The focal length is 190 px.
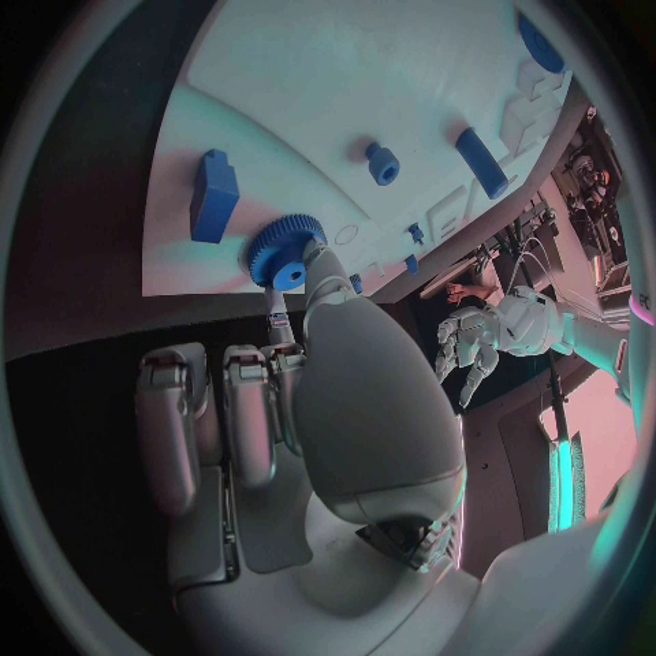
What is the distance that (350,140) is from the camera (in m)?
0.07

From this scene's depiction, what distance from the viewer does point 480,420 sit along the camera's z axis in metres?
1.87

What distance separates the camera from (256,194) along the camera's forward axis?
81 millimetres

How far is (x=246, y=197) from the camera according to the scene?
0.262 ft

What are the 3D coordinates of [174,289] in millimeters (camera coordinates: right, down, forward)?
(-106, -22, 106)

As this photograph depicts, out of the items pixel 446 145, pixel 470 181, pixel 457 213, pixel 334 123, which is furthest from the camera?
pixel 457 213

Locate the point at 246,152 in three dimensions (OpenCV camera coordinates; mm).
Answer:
(-32, -60, 61)

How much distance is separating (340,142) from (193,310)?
16.4 cm

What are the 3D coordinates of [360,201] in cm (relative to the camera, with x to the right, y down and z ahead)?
(2.4, -6.5, 10.6)

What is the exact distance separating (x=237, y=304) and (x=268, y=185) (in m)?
0.13

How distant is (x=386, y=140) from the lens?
0.07m

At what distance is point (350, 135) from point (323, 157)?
0.048 ft

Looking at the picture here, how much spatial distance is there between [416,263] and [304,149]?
0.27 meters

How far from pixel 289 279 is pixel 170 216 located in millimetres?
82

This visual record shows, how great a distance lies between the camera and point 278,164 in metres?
0.07

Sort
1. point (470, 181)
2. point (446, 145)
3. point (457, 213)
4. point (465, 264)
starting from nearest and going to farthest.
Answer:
point (446, 145)
point (470, 181)
point (457, 213)
point (465, 264)

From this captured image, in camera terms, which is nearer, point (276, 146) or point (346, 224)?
point (276, 146)

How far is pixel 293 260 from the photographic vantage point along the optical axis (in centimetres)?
11.2

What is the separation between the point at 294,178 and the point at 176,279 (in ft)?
0.31

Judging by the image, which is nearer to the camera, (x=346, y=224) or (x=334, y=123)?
(x=334, y=123)

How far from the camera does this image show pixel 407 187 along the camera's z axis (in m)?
0.11

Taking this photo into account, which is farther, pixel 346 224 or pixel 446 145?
pixel 346 224

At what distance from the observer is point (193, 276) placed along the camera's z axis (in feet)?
0.35
